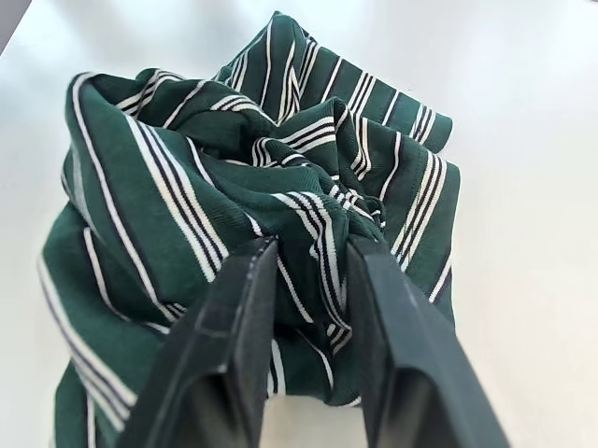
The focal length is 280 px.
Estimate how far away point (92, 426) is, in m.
0.10
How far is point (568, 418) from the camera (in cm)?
9.0
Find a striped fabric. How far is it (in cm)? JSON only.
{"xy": [293, 147], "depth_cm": 13.3}
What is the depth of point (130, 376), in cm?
8.6
